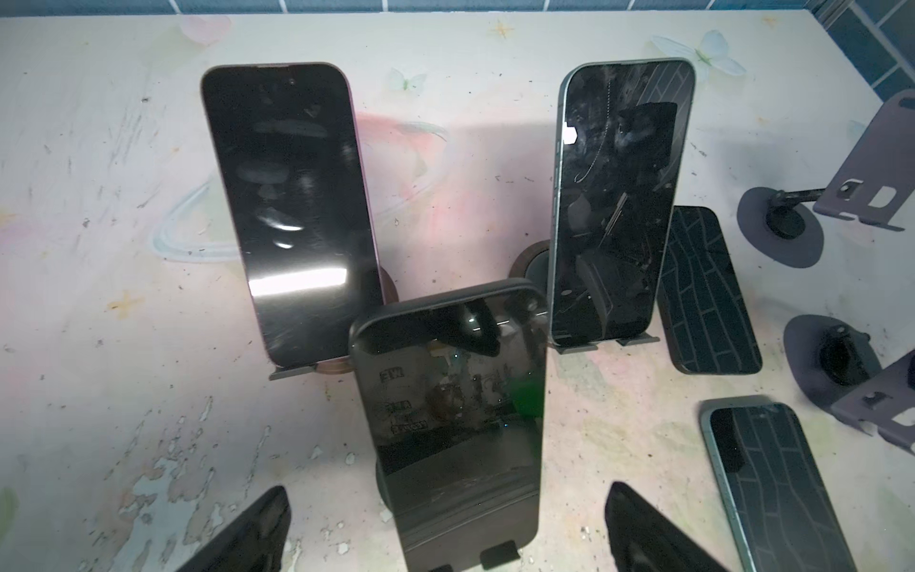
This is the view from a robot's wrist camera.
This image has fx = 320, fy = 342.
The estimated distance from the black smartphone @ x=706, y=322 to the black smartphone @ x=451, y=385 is 0.262m.
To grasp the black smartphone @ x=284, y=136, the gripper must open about 0.070m.
